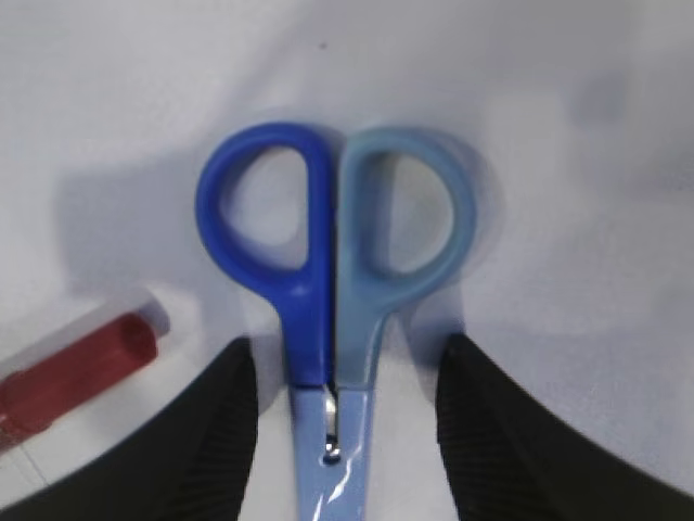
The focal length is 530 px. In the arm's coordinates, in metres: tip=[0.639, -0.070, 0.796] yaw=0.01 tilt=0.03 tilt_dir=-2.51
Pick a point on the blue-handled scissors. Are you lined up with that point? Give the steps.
Blue-handled scissors: pixel (334, 262)
Going straight down, the gripper lands at: (344, 352)
Error right in the picture ≈ -0.003 m
Error up in the picture ≈ 0.026 m
Picture right, in the arm's axes = (cos(yaw), sin(yaw)) = (cos(0.01), sin(0.01)) = (1.000, 0.010)
Picture up, in the arm's axes = (-sin(yaw), cos(yaw)) = (-0.010, 1.000)
Move = error right × picture right + error up × picture up = -0.003 × (1.000, 0.010) + 0.026 × (-0.010, 1.000) = (-0.003, 0.026) m
Target = tip + move = (0.639, -0.070) + (-0.003, 0.026) = (0.636, -0.044) m
Length of the move = √((-0.003)² + 0.026²) = 0.026 m
Lined up (within 0.02 m)? 0.026 ≥ 0.02, so no
